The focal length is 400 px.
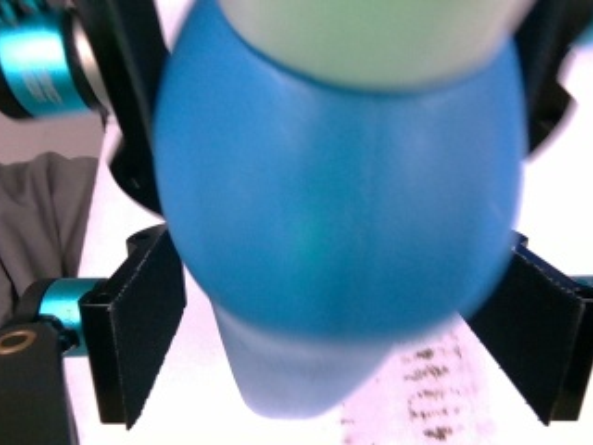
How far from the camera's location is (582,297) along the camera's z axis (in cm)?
8.5

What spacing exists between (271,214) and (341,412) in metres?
0.236

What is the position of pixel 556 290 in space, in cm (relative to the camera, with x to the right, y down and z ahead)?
(5.6, 1.5, 8.8)

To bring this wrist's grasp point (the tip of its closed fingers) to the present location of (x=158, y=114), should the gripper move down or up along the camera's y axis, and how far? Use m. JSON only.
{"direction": "up", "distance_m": 0.019}

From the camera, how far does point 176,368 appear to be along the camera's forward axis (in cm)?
26.1

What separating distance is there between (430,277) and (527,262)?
5.7cm

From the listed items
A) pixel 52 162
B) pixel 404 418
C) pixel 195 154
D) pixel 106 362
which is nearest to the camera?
pixel 195 154

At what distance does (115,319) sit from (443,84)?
0.073 metres

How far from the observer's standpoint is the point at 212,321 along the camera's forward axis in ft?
0.899

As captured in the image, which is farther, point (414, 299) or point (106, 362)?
point (106, 362)

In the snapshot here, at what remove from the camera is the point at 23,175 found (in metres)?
0.360

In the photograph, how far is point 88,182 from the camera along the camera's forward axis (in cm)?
37.0

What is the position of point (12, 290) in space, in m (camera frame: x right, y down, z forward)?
(-0.226, 0.054, 0.307)

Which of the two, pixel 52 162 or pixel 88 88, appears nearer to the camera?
pixel 88 88

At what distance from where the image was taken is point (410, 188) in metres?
0.049

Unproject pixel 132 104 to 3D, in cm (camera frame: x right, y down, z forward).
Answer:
(-1.9, -1.4, 4.7)

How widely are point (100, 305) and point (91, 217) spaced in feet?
0.864

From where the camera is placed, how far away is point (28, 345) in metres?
0.069

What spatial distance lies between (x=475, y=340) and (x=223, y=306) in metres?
0.252

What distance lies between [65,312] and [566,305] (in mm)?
105

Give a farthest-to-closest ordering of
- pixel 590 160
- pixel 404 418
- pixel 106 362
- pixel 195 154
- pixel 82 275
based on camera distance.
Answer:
pixel 590 160
pixel 82 275
pixel 404 418
pixel 106 362
pixel 195 154

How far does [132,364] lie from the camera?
8.6 centimetres

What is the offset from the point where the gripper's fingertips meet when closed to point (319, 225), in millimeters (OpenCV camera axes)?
(-1, -6, -64)

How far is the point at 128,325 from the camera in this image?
0.085m

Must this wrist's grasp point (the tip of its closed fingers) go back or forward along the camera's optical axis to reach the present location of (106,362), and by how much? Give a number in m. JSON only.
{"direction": "back", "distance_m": 0.033}

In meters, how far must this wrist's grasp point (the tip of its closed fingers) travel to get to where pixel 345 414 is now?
0.178

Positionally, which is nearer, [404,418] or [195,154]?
[195,154]
